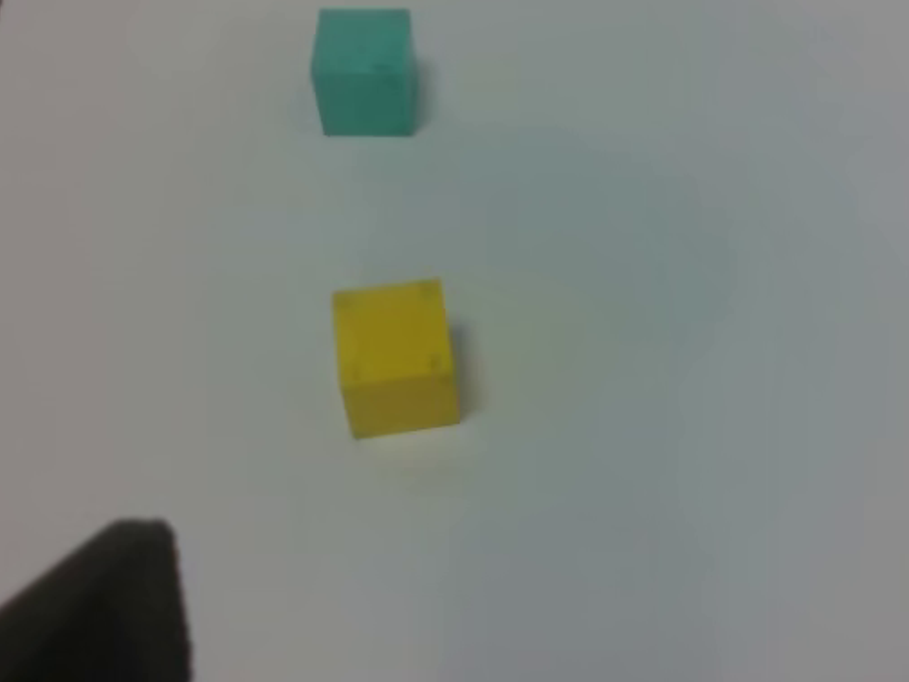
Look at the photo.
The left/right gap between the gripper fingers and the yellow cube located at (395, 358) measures 1.8 inches left.
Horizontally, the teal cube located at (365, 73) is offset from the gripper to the left.
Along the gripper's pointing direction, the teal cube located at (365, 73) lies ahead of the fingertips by 14.4 inches.
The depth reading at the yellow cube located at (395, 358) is 14.9 inches.
